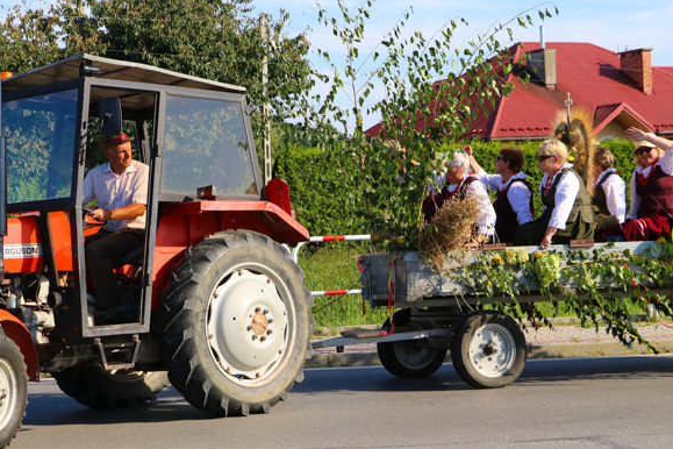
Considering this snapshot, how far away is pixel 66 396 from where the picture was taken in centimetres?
878

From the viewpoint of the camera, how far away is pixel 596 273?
836 centimetres

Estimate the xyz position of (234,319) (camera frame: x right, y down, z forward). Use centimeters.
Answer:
(-71, 66, 719)

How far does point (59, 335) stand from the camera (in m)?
6.61

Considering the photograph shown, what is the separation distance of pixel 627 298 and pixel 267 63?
15017 millimetres

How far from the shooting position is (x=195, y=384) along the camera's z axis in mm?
6916

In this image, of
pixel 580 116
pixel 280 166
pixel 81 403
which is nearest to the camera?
pixel 81 403

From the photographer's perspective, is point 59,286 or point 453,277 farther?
point 453,277

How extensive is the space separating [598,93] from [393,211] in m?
36.0

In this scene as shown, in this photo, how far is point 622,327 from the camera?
28.3ft

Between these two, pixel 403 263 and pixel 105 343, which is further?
pixel 403 263

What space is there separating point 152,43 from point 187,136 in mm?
16060

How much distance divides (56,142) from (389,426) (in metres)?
2.90

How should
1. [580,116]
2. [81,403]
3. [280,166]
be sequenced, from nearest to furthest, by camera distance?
1. [81,403]
2. [580,116]
3. [280,166]

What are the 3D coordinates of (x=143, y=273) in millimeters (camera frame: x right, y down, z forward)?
(-1291, 330, 6929)

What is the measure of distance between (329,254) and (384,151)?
15.8 feet

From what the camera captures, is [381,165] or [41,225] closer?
[41,225]

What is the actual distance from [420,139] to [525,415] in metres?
2.72

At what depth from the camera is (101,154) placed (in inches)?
281

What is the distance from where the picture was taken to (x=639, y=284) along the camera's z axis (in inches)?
334

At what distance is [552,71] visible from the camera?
40874 mm

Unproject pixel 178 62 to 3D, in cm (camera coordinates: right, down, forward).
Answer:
(-340, -349, 2240)

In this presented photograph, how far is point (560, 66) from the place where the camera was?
4477 centimetres
